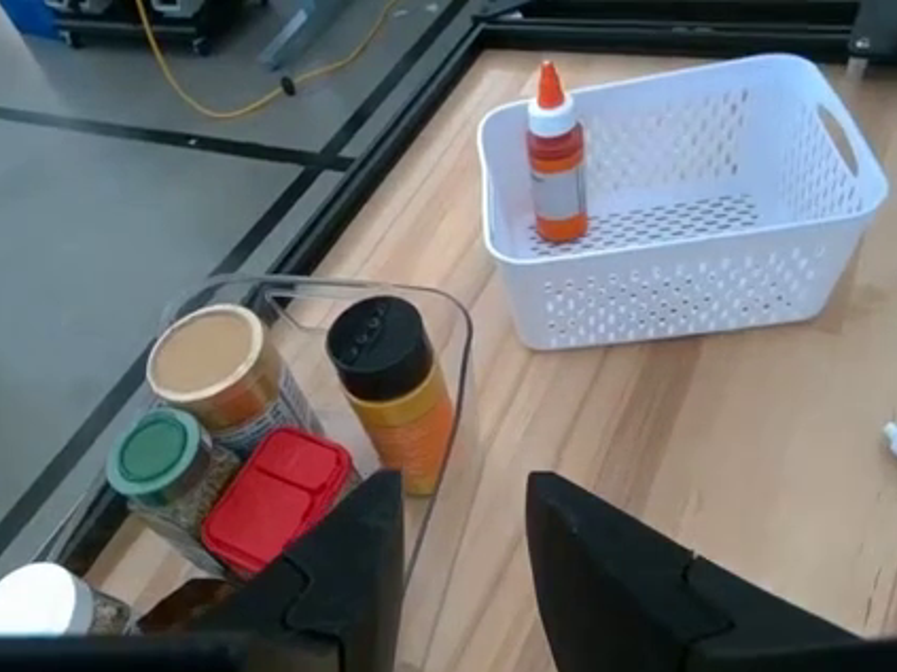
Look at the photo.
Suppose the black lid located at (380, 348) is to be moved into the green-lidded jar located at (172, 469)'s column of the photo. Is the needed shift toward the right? No
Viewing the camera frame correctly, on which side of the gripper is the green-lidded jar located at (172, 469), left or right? Left
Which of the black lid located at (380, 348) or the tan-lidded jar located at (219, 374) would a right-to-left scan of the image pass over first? The black lid
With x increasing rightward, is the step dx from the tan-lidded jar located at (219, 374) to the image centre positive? Yes
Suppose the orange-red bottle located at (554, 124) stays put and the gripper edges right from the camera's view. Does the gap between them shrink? Yes
